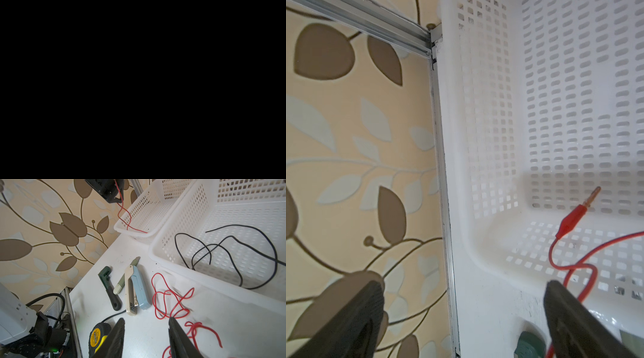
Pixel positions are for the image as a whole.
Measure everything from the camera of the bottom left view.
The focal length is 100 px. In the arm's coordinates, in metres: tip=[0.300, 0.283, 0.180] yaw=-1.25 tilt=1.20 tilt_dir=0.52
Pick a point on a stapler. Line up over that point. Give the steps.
Stapler: at (136, 291)
Going straight down, the gripper lands at: (180, 339)
Error right in the picture ~ -0.097 m
Error up in the picture ~ 0.113 m
Picture right, in the arm's axes = (cos(yaw), sin(yaw)) = (cos(-1.25), sin(-1.25)) = (0.315, -0.949)
Picture up, in the arm's axes = (-sin(yaw), cos(yaw)) = (0.949, 0.315)
Move = error right * picture right + error up * picture up = -0.097 * (0.315, -0.949) + 0.113 * (0.949, 0.315) = (0.077, 0.128) m
Target = tip + move = (0.300, 0.283) + (0.077, 0.128) = (0.377, 0.411) m
Distance to move = sqrt(0.077**2 + 0.128**2) = 0.149 m
Lined up before moving (within 0.02 m)? 0.149 >= 0.02, so no
